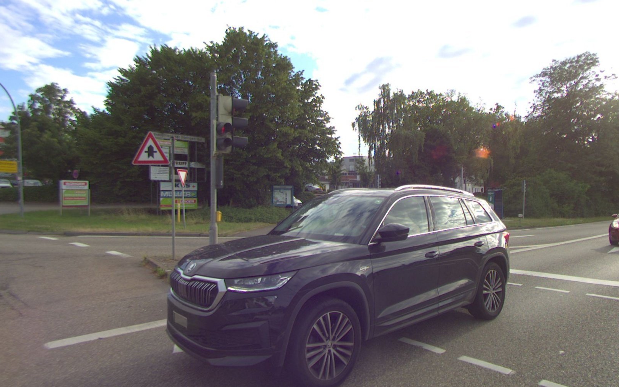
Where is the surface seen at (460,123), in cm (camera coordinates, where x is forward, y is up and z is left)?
(5011, 899, -2014)

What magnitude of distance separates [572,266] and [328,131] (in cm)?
2279

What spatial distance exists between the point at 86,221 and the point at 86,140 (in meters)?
6.38

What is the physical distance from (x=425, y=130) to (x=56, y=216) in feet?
125

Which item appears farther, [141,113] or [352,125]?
[352,125]

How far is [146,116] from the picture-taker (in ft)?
85.3

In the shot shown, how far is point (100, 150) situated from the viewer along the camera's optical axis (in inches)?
923

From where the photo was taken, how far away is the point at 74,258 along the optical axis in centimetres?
987

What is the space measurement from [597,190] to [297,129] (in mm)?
35801

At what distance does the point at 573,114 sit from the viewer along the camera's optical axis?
4173cm

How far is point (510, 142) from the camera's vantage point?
6095 cm

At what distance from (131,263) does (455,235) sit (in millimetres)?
7622

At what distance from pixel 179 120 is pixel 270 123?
6361 mm

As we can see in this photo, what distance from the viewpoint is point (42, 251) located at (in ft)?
36.2

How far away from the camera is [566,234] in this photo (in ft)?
54.0

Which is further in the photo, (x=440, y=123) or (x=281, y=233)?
(x=440, y=123)

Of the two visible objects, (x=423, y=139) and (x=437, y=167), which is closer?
(x=423, y=139)

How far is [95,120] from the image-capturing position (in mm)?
24821

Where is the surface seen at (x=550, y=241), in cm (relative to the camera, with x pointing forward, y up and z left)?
(1353, -169, -883)

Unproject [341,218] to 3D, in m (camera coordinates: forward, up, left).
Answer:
(5.13, -0.32, -0.43)

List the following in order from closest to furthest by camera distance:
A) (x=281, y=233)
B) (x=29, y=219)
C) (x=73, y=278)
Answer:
1. (x=281, y=233)
2. (x=73, y=278)
3. (x=29, y=219)

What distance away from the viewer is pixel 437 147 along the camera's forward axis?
45.6 metres

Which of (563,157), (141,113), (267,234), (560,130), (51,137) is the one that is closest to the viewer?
(267,234)
